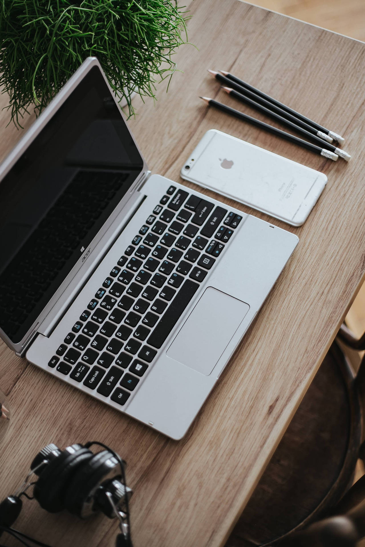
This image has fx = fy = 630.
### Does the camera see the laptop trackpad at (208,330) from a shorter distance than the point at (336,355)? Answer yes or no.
Yes.

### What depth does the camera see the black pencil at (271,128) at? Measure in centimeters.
78.2cm.

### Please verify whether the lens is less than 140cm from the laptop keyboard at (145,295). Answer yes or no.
Yes.

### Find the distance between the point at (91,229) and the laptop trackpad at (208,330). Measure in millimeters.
175mm.

